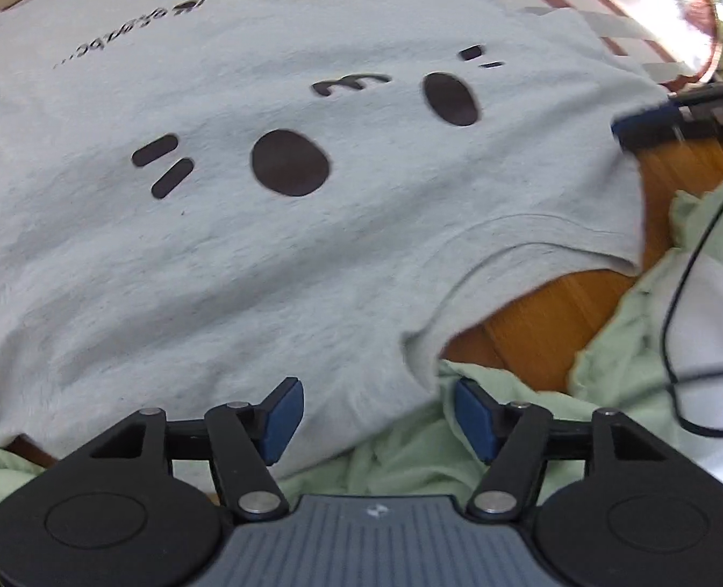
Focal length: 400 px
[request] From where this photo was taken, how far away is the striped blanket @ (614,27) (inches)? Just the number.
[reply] 16.2
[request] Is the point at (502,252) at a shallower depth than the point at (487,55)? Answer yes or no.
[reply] Yes
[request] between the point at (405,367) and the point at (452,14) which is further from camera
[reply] point at (452,14)
